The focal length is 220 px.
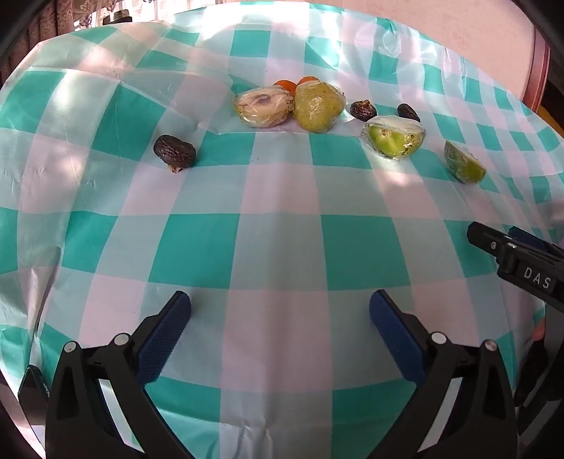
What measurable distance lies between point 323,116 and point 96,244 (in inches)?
9.51

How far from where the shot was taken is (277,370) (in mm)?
92

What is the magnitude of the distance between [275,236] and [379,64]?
347 millimetres

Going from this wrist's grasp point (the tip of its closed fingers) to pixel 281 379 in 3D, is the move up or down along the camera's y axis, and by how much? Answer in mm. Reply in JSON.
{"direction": "down", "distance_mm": 37}

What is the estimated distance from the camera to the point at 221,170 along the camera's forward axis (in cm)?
17.7

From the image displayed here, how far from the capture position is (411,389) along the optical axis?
0.080m

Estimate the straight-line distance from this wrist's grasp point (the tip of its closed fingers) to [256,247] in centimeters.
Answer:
3.0

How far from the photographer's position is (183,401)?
0.257 feet

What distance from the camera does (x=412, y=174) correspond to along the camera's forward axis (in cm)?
18.2

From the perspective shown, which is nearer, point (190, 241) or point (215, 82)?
point (190, 241)

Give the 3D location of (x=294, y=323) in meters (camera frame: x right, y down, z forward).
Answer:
(0.007, 0.048, 0.107)

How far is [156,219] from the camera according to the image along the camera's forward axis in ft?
0.480

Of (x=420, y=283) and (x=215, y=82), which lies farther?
(x=215, y=82)

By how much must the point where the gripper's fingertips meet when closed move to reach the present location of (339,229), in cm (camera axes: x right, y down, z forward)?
(4.0, -3.7, 1.2)

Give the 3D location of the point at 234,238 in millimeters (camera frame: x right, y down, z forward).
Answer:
(-29, 4, 137)

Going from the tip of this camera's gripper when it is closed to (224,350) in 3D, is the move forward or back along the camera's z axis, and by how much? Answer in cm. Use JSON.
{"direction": "back", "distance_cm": 3.3}

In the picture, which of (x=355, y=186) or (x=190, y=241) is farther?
(x=355, y=186)

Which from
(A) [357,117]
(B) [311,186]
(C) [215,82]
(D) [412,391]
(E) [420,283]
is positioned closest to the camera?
(D) [412,391]

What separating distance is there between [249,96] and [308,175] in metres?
0.118

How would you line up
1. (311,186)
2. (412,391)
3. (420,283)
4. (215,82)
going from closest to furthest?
(412,391), (420,283), (311,186), (215,82)

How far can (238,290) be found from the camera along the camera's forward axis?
0.385 ft

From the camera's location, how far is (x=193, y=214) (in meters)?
0.148

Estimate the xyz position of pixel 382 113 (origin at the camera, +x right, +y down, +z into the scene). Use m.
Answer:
(0.149, -0.174, 0.260)

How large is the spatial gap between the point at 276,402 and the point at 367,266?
9.4 centimetres

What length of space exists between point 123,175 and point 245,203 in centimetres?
12.0

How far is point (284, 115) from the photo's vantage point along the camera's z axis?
0.679 feet

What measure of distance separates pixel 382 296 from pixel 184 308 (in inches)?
4.02
